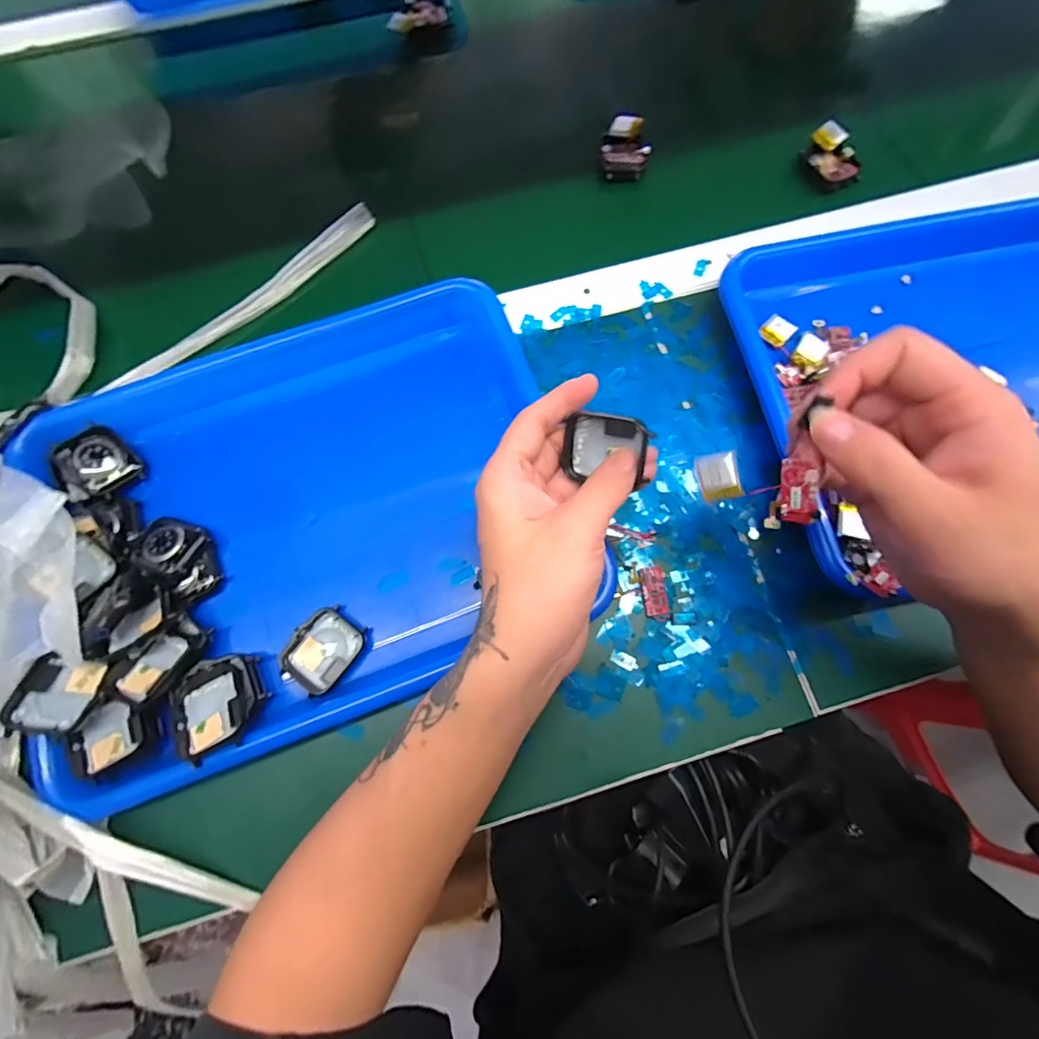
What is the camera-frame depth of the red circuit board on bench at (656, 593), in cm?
30.7
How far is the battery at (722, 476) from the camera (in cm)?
24.2
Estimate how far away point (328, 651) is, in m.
0.287
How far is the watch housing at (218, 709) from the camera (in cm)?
27.5
